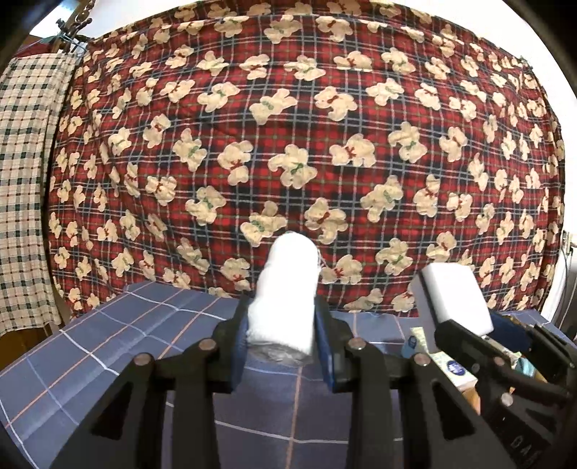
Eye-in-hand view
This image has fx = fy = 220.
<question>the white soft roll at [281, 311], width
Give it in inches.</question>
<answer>approximately 1.2 inches</answer>
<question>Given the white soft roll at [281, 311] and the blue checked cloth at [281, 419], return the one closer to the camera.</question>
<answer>the white soft roll</answer>
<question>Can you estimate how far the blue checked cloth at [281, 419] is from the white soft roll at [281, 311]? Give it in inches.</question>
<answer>approximately 6.2 inches</answer>
